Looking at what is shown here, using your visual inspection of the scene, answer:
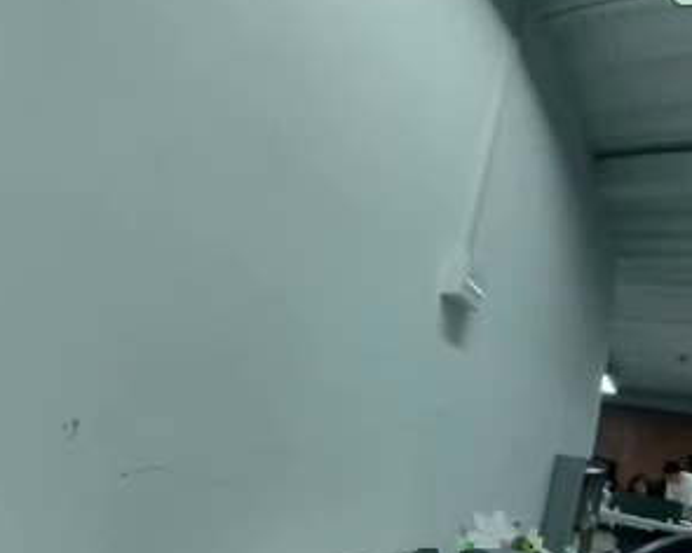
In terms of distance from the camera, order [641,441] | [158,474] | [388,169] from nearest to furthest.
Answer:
[158,474], [388,169], [641,441]

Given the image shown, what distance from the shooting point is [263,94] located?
0.445 m

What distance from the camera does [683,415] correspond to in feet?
10.292

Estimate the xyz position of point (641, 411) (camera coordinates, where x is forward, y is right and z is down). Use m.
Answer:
(3.544, 4.059, 1.687)

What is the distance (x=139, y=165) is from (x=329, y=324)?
11.24 inches

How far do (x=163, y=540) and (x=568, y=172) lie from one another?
5.350 feet

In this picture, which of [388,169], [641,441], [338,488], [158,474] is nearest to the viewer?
[158,474]

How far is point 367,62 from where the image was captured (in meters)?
0.562

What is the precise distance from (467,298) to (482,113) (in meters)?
0.468

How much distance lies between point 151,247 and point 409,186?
410 mm

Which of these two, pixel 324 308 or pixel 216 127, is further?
pixel 324 308

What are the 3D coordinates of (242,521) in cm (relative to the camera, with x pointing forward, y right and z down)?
(36.4, -14.0, 27.9)

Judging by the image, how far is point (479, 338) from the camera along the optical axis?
751mm

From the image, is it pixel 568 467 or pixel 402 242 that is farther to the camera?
pixel 568 467

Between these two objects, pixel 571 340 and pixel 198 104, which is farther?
pixel 571 340

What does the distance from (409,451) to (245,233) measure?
44.1 cm

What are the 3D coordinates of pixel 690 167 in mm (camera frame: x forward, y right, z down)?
(1265, 1600, -673)

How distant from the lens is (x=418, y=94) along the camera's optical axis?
0.645m

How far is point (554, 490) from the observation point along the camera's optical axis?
3.667 ft

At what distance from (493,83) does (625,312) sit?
3080 mm

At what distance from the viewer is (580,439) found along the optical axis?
1.488 metres

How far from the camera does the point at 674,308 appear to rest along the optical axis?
2.335 meters

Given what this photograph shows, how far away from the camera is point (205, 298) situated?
384 mm
